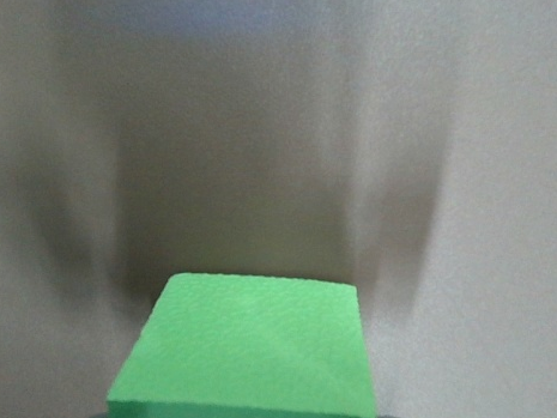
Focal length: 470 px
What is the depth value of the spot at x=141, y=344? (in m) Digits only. 0.116
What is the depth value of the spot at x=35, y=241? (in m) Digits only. 0.155
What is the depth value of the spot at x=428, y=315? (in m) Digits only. 0.158
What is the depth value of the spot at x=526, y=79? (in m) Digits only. 0.136
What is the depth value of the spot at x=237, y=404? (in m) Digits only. 0.098
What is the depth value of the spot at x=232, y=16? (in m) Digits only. 0.134
